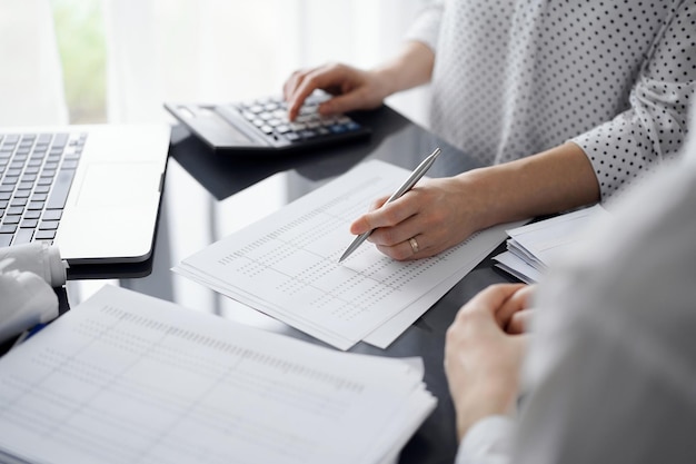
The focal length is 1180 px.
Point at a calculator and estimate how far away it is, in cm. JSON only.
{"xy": [267, 126], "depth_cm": 120.2}
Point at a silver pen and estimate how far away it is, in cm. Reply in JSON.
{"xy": [395, 196], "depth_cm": 101.2}
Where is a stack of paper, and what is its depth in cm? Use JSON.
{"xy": [314, 268], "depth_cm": 98.0}
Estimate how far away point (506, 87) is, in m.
1.321
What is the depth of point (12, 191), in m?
1.065
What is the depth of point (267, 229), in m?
1.039
